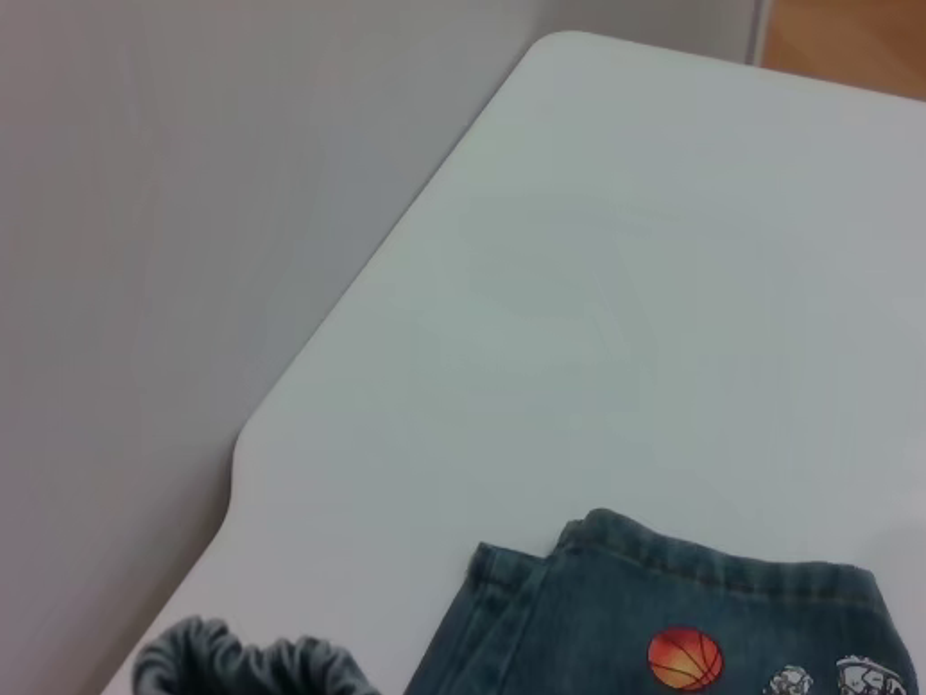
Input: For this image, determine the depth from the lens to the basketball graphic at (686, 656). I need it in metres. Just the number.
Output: 0.431
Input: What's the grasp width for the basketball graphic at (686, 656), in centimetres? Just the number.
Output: 2.8
